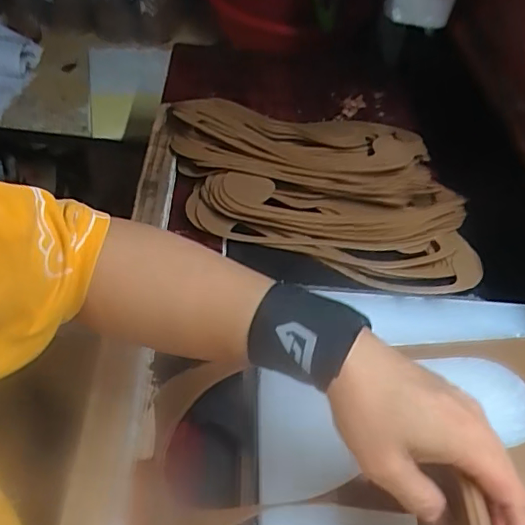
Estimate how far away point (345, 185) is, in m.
0.59
